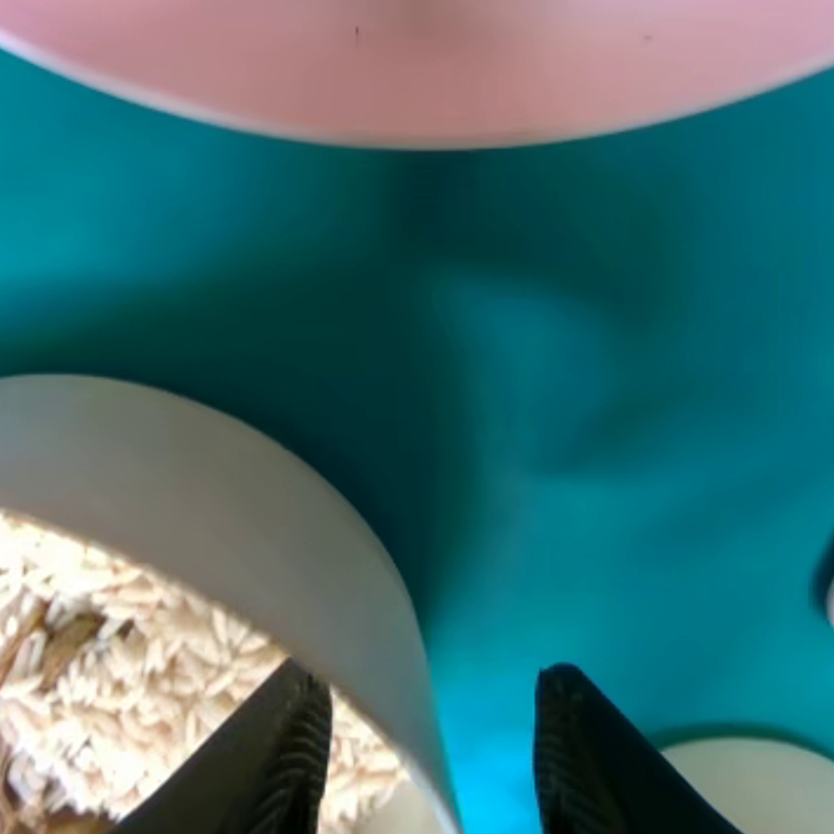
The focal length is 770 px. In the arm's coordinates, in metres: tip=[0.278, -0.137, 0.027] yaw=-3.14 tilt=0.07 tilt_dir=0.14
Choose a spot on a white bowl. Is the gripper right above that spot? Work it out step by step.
White bowl: pixel (151, 502)
Going straight down, the gripper lands at: (428, 665)
Gap right in the picture ≈ -0.031 m
Gap up in the picture ≈ 0.026 m
Picture right, in the arm's axes = (cos(yaw), sin(yaw)) = (cos(-3.14), sin(-3.14)) = (-1.000, -0.002)
Picture up, in the arm's axes = (-sin(yaw), cos(yaw)) = (0.002, -1.000)
Move = gap right × picture right + gap up × picture up = -0.031 × (-1.000, -0.002) + 0.026 × (0.002, -1.000) = (0.031, -0.026) m
Target = tip + move = (0.278, -0.137) + (0.031, -0.026) = (0.309, -0.163) m
Distance to move = √(0.031² + (-0.026)²) = 0.040 m
Lined up (within 0.02 m)? 0.040 ≥ 0.02, so no
